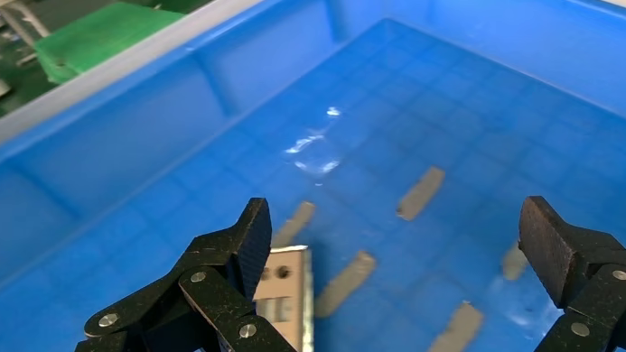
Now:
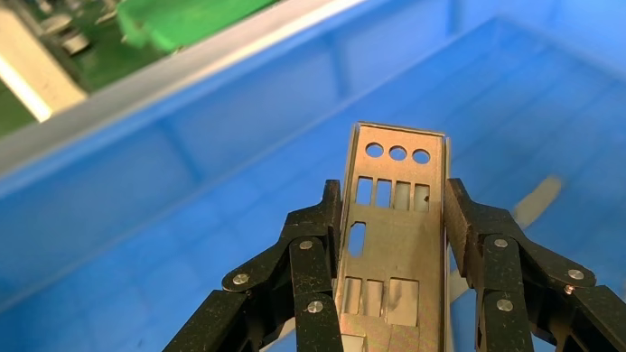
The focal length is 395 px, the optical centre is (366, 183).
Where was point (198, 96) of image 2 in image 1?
[55, 128]
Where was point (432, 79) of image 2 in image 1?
[321, 87]
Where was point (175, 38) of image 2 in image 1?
hidden
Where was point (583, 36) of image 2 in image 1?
[461, 32]
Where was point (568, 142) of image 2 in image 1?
[450, 133]
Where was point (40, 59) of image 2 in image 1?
out of view
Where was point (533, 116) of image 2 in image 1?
[417, 112]
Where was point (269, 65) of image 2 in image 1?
[135, 89]
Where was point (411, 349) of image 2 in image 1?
out of view
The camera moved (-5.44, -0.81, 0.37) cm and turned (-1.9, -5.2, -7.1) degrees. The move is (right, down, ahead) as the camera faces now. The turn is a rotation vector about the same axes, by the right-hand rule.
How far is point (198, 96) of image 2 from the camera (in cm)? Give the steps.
Same point in image 1: (55, 128)
Lens distortion: small
Without the rotation = (55, 128) rotated by (1.9, 5.2, 7.1) degrees = (117, 85)
Parallax in x = 117 - 198 = -81 px
Pixels from centre = 117 - 366 = -249 px
Depth = (focal length * move right - pixels from centre * move ahead) / parallax = (395 * (-5.44) - (-249) * 0.37) / (-81) = (-2148.8 - (-92.13)) / (-81) = -2056.67 / (-81) = 25.4 cm
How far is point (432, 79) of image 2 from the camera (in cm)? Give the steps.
Same point in image 1: (321, 87)
Lens distortion: small
Without the rotation = (321, 87) rotated by (1.9, 5.2, 7.1) degrees = (370, 71)
Parallax in x = 370 - 432 = -62 px
Pixels from centre = 370 - 366 = 4 px
Depth = (focal length * move right - pixels from centre * move ahead) / parallax = (395 * (-5.44) - 4 * 0.37) / (-62) = (-2148.8 - 1.48) / (-62) = -2150.28 / (-62) = 34.7 cm
